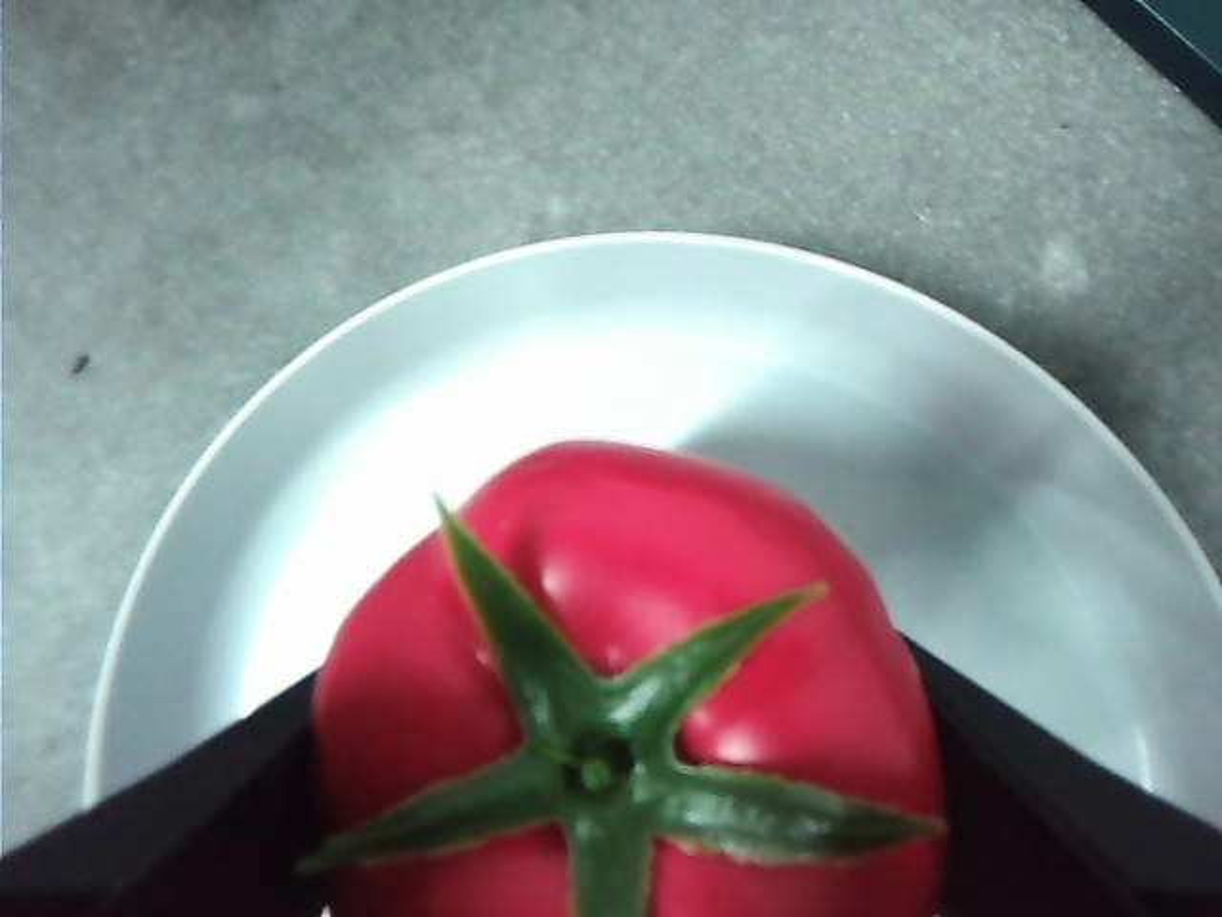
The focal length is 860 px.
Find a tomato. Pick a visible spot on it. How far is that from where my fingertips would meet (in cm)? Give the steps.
Where the fingertips would meet: pixel (632, 662), depth ≈ 12.3 cm
Tomato: pixel (464, 715), depth ≈ 8.0 cm
Ahead = object depth - fingertip depth = 8.0 - 12.3 = -4.3 cm
Right of the fingertips ≈ -1.6 cm
Down from the fingertips ≈ -0.5 cm
Distance = √(ahead² + right² + down²) = √((-4.3)² + (-1.6)² + (-0.5)²) = 4.6 cm
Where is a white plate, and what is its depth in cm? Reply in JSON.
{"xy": [1020, 545], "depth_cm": 13.6}
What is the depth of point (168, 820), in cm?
7.7
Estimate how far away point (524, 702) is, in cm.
7.7
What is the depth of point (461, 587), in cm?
8.5
